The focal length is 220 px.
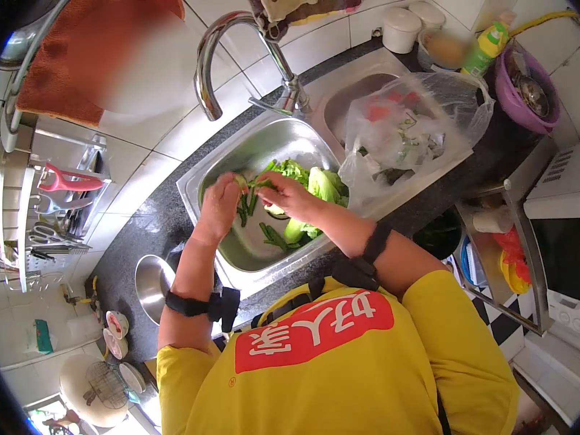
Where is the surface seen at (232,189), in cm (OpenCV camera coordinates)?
(-8.2, -3.9, 30.7)

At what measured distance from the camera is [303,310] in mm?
281

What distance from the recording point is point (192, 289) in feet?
0.907

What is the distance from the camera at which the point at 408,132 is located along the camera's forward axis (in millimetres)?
429

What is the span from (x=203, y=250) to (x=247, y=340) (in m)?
0.131

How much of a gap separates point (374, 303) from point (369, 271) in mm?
78

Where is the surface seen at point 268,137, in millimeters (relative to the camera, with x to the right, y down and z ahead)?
(-65, -236, 632)

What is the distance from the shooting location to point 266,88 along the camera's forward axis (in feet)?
1.732

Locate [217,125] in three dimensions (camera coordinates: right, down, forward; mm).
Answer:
(-212, -262, 579)

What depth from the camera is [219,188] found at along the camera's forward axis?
302 millimetres

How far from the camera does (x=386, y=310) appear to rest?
213 millimetres

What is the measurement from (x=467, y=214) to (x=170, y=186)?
1.128 metres

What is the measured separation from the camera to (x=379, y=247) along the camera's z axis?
30.1 centimetres

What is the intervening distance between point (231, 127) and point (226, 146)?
5.7 cm

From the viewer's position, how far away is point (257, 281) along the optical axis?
1.780ft

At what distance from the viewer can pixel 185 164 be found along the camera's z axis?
614 mm
